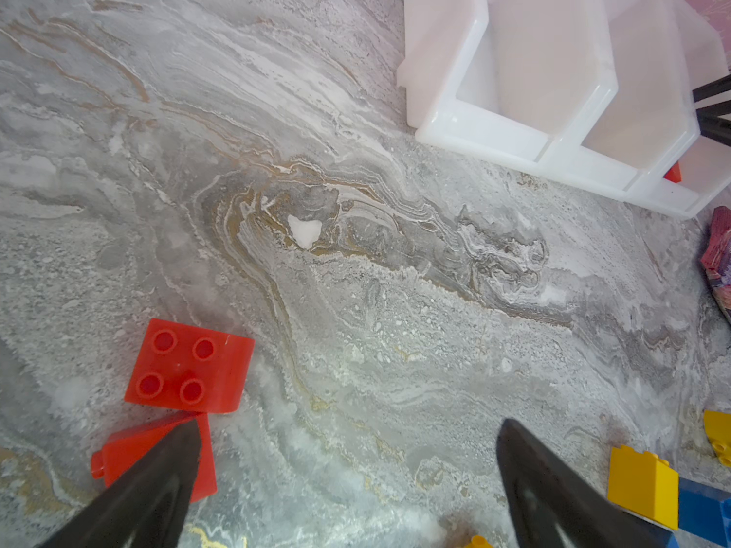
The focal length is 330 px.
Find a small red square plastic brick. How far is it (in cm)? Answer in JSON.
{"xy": [191, 366], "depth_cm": 14.4}
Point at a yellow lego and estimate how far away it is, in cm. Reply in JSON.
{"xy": [642, 478], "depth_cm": 25.7}
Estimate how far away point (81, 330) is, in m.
0.143
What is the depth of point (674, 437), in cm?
32.5
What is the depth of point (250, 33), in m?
0.202
